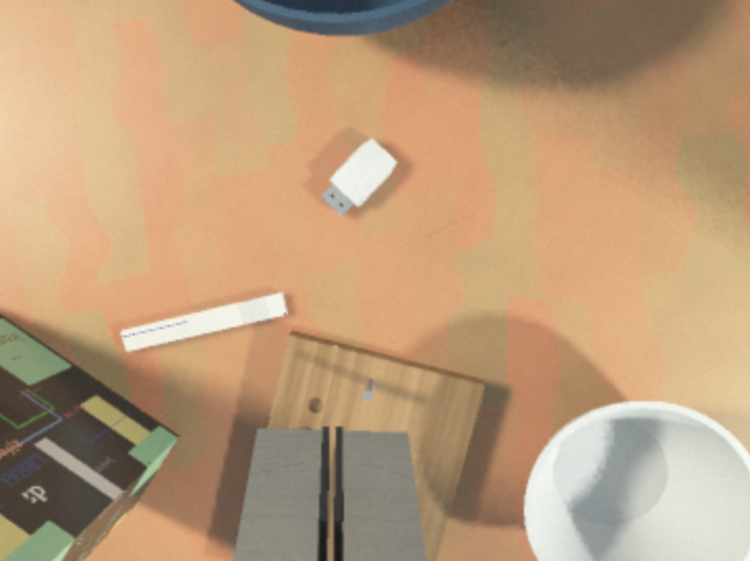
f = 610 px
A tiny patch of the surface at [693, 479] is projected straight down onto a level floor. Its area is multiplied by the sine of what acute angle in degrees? 27
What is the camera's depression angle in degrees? 84
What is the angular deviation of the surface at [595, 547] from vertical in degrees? 27
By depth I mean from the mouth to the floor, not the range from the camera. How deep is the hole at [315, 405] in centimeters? 0.3
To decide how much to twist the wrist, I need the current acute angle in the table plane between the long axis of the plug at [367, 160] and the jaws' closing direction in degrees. 47
